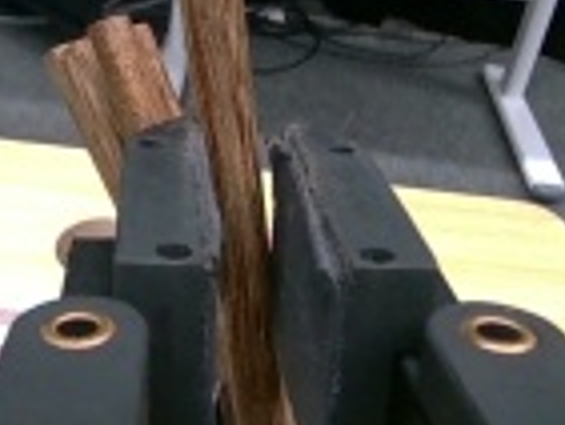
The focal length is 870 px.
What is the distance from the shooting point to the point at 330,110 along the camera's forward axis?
182.6cm

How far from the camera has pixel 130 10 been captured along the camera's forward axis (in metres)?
1.966

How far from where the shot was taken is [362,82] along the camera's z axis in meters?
1.941

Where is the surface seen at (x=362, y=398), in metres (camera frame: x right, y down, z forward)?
(0.007, 0.017, 0.082)

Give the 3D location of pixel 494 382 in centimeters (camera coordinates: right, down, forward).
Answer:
(1.6, 1.3, 6.9)

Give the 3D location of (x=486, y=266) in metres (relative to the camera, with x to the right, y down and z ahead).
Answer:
(0.103, 0.027, 0.467)

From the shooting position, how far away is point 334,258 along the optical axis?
82 millimetres

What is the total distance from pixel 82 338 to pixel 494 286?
40.4cm

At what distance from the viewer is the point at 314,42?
2060 millimetres

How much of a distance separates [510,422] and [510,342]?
0.037 ft

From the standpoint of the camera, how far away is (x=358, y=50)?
205.7 centimetres

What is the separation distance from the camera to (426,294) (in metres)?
0.080

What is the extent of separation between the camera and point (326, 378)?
0.269ft

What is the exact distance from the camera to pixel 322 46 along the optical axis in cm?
205.4
